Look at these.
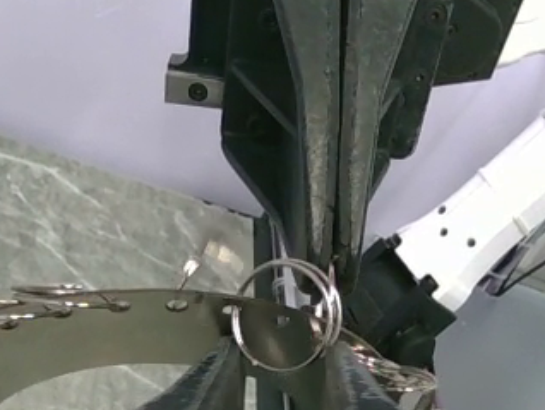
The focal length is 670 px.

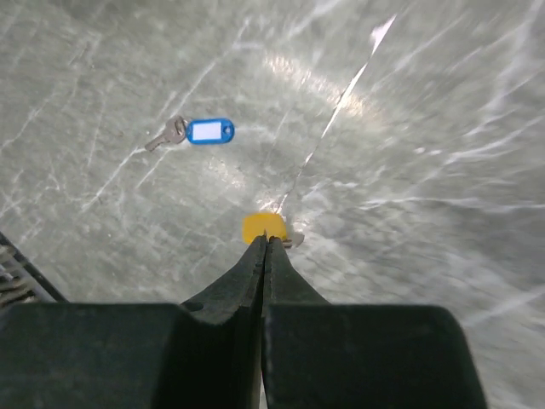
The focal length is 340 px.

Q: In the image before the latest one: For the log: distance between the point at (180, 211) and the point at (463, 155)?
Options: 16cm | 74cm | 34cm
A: 34cm
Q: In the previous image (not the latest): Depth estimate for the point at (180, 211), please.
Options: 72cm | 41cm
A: 72cm
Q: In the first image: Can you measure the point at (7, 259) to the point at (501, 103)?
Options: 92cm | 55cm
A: 55cm
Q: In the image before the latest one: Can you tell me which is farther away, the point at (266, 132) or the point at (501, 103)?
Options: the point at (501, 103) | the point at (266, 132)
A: the point at (501, 103)
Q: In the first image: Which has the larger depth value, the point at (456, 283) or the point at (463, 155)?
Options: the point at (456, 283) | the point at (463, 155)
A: the point at (463, 155)
